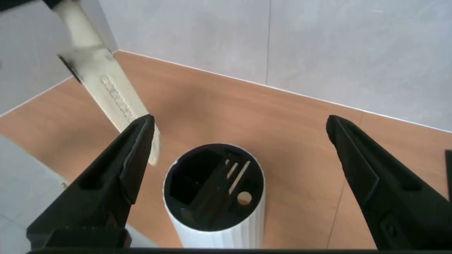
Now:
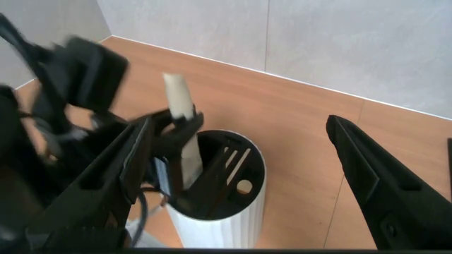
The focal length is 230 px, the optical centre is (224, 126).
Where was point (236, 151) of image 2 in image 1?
[237, 163]
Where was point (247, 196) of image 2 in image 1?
[247, 207]
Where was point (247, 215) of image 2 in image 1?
[247, 225]
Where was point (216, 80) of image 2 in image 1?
[219, 93]
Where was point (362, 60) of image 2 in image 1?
[360, 74]
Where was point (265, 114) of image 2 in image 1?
[266, 126]
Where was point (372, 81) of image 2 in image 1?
[370, 94]
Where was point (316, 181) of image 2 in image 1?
[317, 191]
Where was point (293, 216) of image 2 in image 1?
[294, 226]
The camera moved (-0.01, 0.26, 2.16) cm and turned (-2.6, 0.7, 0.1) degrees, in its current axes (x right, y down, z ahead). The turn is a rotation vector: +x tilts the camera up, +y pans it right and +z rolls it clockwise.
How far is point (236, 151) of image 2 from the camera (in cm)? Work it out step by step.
In image 1: (237, 163)
Lens distortion: small
Corrected for the turn = (237, 163) rotated by (2.6, -0.7, -0.1) degrees = (234, 152)
Parallax in x = 234 − 236 = -2 px, too small to triangulate
Depth ≈ 34.7 cm
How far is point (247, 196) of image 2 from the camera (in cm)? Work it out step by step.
In image 1: (247, 207)
Lens distortion: small
Corrected for the turn = (247, 207) rotated by (2.6, -0.7, -0.1) degrees = (244, 195)
Parallax in x = 244 − 247 = -3 px, too small to triangulate
Depth ≈ 29.8 cm
